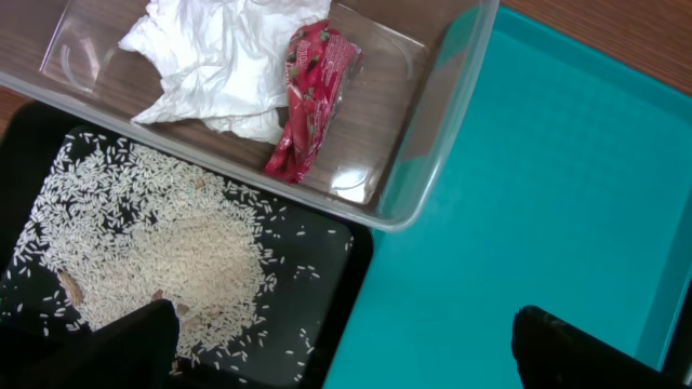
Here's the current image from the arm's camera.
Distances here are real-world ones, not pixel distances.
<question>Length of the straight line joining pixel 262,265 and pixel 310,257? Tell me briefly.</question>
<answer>Somewhere around 1.6 in.</answer>
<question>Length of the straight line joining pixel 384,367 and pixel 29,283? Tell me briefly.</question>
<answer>Somewhere around 11.6 in.</answer>
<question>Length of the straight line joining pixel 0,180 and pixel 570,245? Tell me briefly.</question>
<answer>Somewhere around 19.1 in.</answer>
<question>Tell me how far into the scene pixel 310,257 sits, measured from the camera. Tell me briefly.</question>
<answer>That's 11.8 in.</answer>
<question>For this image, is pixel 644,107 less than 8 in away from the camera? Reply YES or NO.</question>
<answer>NO</answer>
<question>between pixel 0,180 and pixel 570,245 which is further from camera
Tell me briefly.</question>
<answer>I think pixel 570,245.</answer>
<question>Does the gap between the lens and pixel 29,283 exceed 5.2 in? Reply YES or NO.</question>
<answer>YES</answer>
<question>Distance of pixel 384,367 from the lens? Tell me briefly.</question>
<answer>Somewhere near 12.0 in.</answer>
